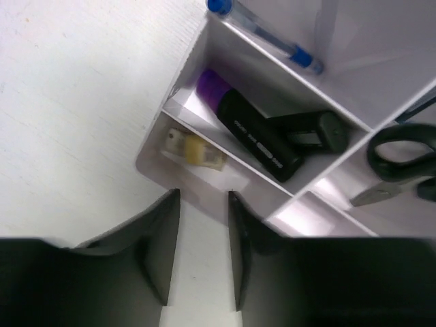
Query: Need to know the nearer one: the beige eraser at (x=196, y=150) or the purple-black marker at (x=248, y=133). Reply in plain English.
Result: Comparing how far the beige eraser at (x=196, y=150) and the purple-black marker at (x=248, y=133) are from the camera, the nearer is the purple-black marker.
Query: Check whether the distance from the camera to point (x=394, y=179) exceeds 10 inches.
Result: No.
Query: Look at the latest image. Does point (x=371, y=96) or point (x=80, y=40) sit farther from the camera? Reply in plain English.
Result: Given point (x=371, y=96) and point (x=80, y=40), the farther one from the lens is point (x=80, y=40).
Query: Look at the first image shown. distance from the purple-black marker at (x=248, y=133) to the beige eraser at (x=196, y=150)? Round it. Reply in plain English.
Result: The purple-black marker at (x=248, y=133) and the beige eraser at (x=196, y=150) sit about 2 inches from each other.
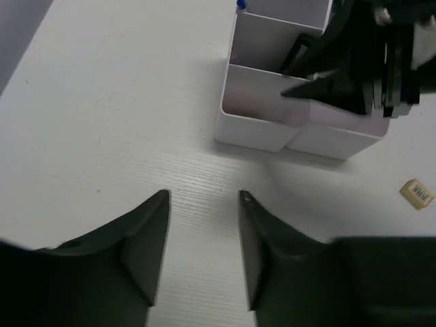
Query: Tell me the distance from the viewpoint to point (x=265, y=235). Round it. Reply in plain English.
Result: Seen from the camera, point (x=265, y=235) lies at a depth of 3 inches.
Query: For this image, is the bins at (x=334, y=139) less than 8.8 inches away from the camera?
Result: No.
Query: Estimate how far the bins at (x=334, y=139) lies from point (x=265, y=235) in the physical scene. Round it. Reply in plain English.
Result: distance from point (x=265, y=235) to the bins at (x=334, y=139) is roughly 10 inches
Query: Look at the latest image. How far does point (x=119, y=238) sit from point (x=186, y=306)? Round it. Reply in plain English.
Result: Point (x=186, y=306) and point (x=119, y=238) are 9 inches apart.
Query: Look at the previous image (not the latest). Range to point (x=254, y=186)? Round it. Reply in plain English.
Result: Relative to the camera, point (x=254, y=186) sits at a depth of 9 inches.
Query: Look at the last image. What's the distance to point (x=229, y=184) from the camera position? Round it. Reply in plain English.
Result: The distance between the lens and point (x=229, y=184) is 13 inches.
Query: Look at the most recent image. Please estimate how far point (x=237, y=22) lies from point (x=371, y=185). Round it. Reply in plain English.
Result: Measured point to point, point (x=237, y=22) and point (x=371, y=185) are 10 inches apart.
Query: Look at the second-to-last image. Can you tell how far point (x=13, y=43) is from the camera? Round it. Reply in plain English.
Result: Point (x=13, y=43) sits 9 inches from the camera.
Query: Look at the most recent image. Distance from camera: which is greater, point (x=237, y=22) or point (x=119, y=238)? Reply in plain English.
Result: Of the pair point (x=237, y=22) and point (x=119, y=238), the one farther out is point (x=237, y=22).
